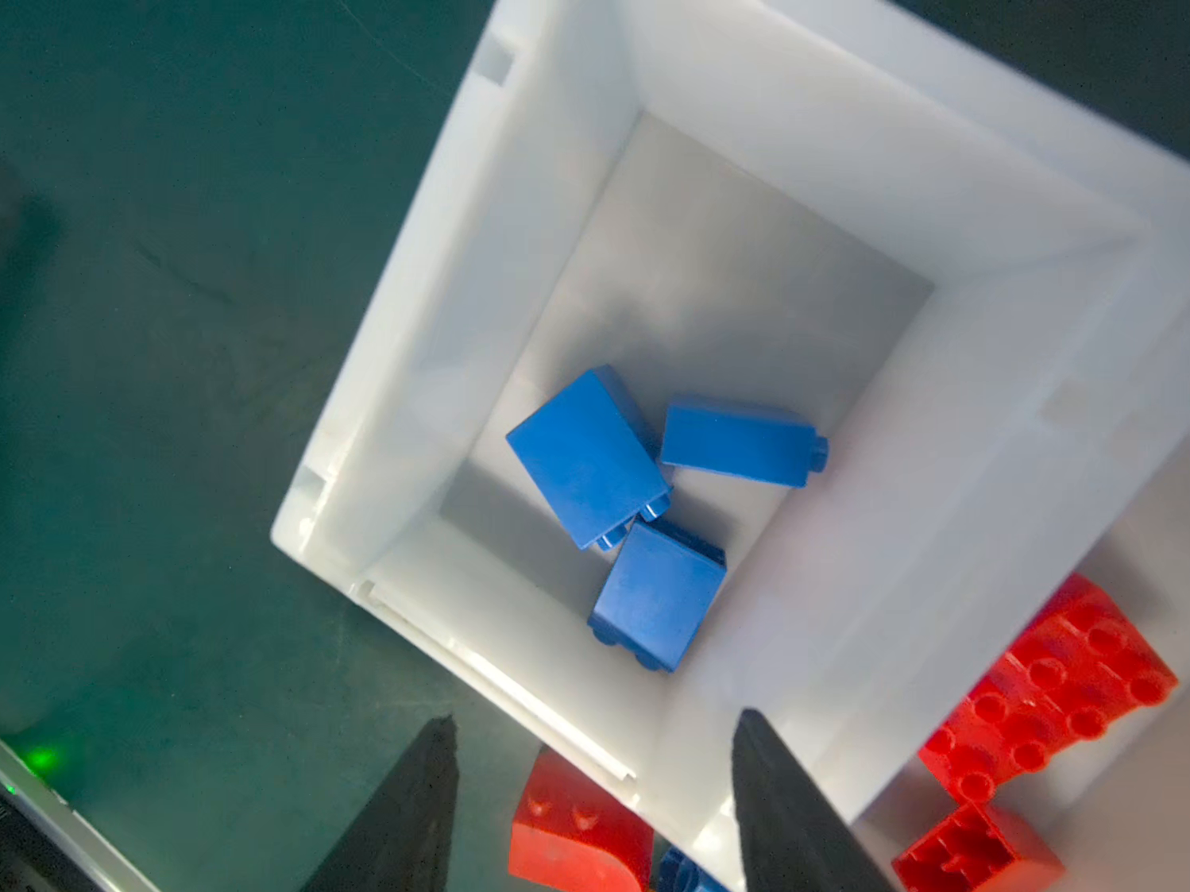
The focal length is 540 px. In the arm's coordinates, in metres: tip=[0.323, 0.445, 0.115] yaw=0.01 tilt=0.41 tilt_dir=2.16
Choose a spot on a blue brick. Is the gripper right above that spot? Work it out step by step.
Blue brick: pixel (671, 567)
Spot straight below the gripper: (629, 585)
Error right in the picture ≈ 0.012 m
Error up in the picture ≈ 0.006 m
Picture right, in the arm's axes = (cos(yaw), sin(yaw)) = (cos(0.01), sin(0.01)) = (1.000, 0.010)
Picture up, in the arm's axes = (-sin(yaw), cos(yaw)) = (-0.010, 1.000)
Move = error right * picture right + error up * picture up = 0.012 * (1.000, 0.010) + 0.006 * (-0.010, 1.000) = (0.012, 0.006) m
Target = tip + move = (0.323, 0.445) + (0.012, 0.006) = (0.335, 0.451) m
Length of the move = sqrt(0.012^2 + 0.006^2) = 0.013 m
Lined up (within 0.02 m)? 0.013 < 0.02, so yes
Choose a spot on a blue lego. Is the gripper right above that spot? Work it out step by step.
Blue lego: pixel (587, 445)
Spot straight below the gripper: (629, 585)
Error right in the picture ≈ -0.012 m
Error up in the picture ≈ 0.042 m
Picture right, in the arm's axes = (cos(yaw), sin(yaw)) = (cos(0.01), sin(0.01)) = (1.000, 0.010)
Picture up, in the arm's axes = (-sin(yaw), cos(yaw)) = (-0.010, 1.000)
Move = error right * picture right + error up * picture up = -0.012 * (1.000, 0.010) + 0.042 * (-0.010, 1.000) = (-0.012, 0.042) m
Target = tip + move = (0.323, 0.445) + (-0.012, 0.042) = (0.311, 0.487) m
Length of the move = sqrt((-0.012)^2 + 0.042^2) = 0.044 m
Lined up (within 0.02 m)? 0.044 >= 0.02, so no
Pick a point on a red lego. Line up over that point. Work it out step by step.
Red lego: pixel (581, 845)
Spot straight below the gripper: (629, 585)
Error right in the picture ≈ -0.014 m
Error up in the picture ≈ -0.082 m
Picture right, in the arm's axes = (cos(yaw), sin(yaw)) = (cos(0.01), sin(0.01)) = (1.000, 0.010)
Picture up, in the arm's axes = (-sin(yaw), cos(yaw)) = (-0.010, 1.000)
Move = error right * picture right + error up * picture up = -0.014 * (1.000, 0.010) + (-0.082) * (-0.010, 1.000) = (-0.013, -0.082) m
Target = tip + move = (0.323, 0.445) + (-0.013, -0.082) = (0.310, 0.363) m
Length of the move = sqrt((-0.013)^2 + (-0.082)^2) = 0.083 m
Already lined up (within 0.02 m)? 0.083 >= 0.02, so no
